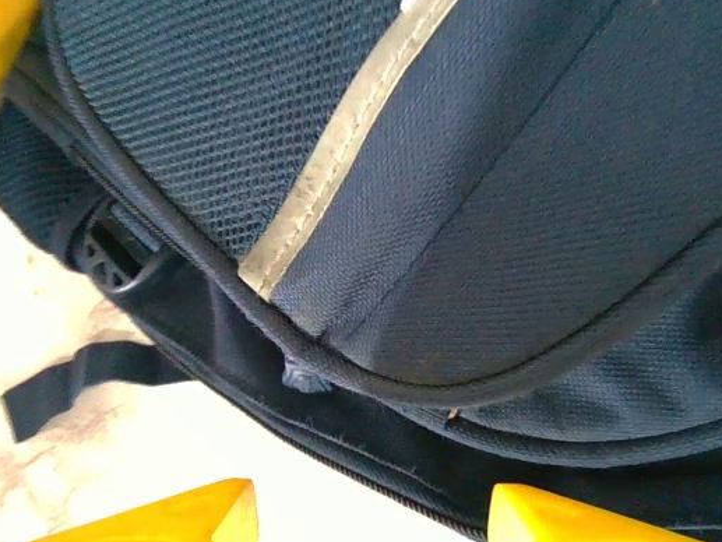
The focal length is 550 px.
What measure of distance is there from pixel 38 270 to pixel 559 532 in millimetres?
260

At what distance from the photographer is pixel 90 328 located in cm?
24.5

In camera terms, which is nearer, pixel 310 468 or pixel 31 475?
pixel 310 468

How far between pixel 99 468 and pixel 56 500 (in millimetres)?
31

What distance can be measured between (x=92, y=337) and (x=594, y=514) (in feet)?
0.746

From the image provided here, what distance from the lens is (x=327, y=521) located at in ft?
0.657

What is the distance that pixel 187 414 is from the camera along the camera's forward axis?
0.224m

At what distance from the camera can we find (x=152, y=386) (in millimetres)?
231

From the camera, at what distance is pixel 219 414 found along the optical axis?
0.719 feet

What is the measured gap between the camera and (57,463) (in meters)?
0.248

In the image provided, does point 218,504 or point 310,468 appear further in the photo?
point 310,468

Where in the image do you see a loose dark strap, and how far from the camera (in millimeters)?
(66, 386), 243 millimeters

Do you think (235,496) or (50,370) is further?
(50,370)

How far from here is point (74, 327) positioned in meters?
0.248

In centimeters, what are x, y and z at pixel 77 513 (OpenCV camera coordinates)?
(-12.8, 10.9, 24.3)

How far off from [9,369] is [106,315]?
67 millimetres

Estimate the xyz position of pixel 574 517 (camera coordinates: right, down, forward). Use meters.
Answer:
(0.030, 0.035, 0.074)

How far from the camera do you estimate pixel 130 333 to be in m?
0.236
